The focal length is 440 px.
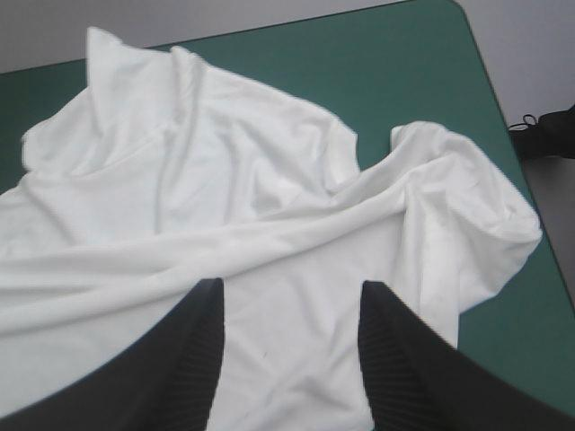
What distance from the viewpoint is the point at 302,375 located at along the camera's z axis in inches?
14.86

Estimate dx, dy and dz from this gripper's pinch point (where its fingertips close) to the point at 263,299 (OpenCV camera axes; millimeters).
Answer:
(-22, 63, 279)

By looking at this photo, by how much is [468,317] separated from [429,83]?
224 millimetres

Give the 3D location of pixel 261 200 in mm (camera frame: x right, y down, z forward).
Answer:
(-23, 6, 420)

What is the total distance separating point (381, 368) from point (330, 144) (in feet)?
1.123

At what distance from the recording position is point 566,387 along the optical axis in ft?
1.179

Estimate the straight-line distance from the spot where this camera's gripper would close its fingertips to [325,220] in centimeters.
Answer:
28.6

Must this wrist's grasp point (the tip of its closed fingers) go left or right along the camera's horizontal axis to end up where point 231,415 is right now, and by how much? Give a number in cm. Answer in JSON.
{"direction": "left", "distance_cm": 4.7}

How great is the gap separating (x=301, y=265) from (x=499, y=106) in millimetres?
246

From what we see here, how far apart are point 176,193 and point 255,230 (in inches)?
3.38

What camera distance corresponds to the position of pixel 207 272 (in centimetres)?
39.8

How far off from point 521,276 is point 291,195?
215mm

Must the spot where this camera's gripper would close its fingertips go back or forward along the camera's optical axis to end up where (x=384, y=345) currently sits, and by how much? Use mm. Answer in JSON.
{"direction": "back", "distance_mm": 27}

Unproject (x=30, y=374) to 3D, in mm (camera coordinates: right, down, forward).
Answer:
(-224, 157, 390)

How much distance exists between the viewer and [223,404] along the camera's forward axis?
0.377 metres

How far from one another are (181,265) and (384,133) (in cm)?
23.1

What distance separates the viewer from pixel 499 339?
14.81 inches

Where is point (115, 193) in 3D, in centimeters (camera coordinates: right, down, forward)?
(-16.4, -0.1, 42.7)

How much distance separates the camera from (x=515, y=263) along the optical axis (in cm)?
38.8

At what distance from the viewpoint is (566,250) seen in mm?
1106

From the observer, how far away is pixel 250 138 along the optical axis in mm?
438

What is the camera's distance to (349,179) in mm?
418
